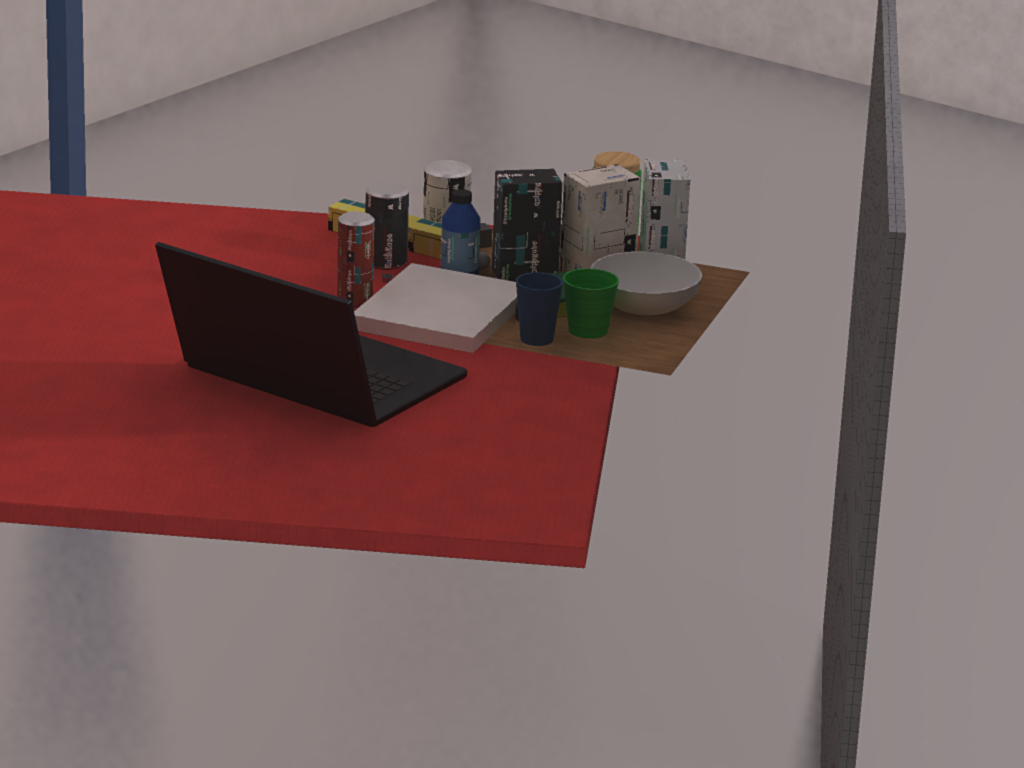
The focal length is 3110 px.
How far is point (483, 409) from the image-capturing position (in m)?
4.27

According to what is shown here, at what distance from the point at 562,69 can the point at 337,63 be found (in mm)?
565

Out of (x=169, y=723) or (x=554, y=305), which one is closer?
(x=554, y=305)

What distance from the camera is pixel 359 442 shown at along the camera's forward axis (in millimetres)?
4159

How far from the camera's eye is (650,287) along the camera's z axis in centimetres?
467.5

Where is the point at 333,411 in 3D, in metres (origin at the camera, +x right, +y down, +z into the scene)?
(-0.243, 0.037, 4.232)

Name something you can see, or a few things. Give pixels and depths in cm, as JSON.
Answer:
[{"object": "cup", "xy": [589, 301], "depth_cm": 447.8}, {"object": "can", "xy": [355, 257], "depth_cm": 455.1}]

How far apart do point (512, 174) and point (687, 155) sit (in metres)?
2.62

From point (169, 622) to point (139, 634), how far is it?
6.2 cm

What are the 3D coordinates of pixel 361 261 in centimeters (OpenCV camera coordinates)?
(-22.1, -18.0, 455.5)

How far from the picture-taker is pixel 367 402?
4175mm

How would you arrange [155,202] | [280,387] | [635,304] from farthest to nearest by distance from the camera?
1. [155,202]
2. [635,304]
3. [280,387]

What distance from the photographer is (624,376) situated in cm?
607.1

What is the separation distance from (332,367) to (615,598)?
1.19 meters

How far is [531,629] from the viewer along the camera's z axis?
5.11 meters

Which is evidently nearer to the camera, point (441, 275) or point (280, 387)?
point (280, 387)

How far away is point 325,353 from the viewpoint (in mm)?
4164

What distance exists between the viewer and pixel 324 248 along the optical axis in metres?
4.80
